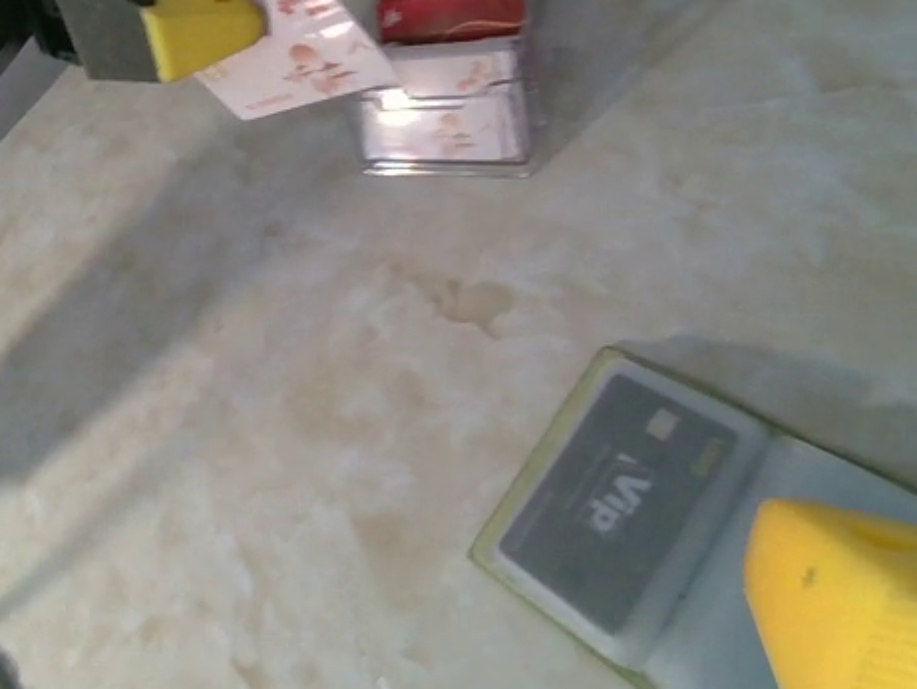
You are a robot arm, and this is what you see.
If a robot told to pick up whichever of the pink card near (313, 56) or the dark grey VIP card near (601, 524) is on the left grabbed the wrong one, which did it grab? the dark grey VIP card
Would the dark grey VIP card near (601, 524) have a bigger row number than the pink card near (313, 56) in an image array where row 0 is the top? yes
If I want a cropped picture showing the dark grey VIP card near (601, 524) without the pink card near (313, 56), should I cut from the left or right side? left
